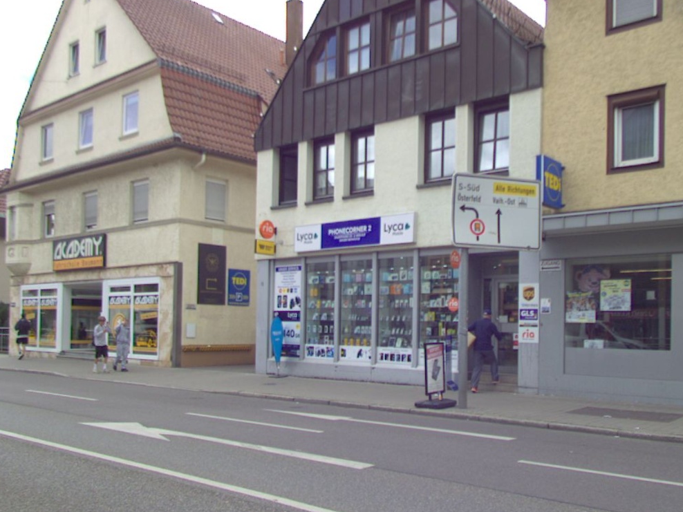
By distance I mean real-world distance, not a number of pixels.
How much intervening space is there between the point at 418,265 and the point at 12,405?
11.3 m

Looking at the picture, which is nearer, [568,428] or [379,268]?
[568,428]

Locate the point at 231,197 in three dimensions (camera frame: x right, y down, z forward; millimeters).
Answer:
(-3844, -1968, 24296)

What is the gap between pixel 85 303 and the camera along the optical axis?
2834 centimetres

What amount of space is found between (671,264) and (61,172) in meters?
23.2

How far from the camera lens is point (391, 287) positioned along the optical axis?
1688cm

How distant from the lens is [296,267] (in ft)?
62.2

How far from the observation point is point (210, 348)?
2311 cm

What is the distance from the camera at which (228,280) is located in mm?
23968

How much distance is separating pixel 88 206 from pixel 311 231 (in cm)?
1245

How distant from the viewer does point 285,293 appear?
63.1ft

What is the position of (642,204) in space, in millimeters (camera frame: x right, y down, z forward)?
(5569, -909, 12812)

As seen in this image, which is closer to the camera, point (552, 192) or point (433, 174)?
point (552, 192)

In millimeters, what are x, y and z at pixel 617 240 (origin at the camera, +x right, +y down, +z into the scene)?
(5216, -267, 13017)

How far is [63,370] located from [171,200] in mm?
6597

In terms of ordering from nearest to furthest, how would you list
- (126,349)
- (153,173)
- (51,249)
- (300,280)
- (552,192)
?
(552,192)
(300,280)
(126,349)
(153,173)
(51,249)

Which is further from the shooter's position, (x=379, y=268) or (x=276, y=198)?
(x=276, y=198)

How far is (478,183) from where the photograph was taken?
12080 mm

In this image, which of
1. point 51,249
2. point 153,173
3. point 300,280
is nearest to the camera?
point 300,280

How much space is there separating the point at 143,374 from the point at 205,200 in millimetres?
6151

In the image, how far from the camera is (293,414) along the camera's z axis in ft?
37.9

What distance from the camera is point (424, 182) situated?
1654 centimetres

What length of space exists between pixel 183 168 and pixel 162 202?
1.37 metres
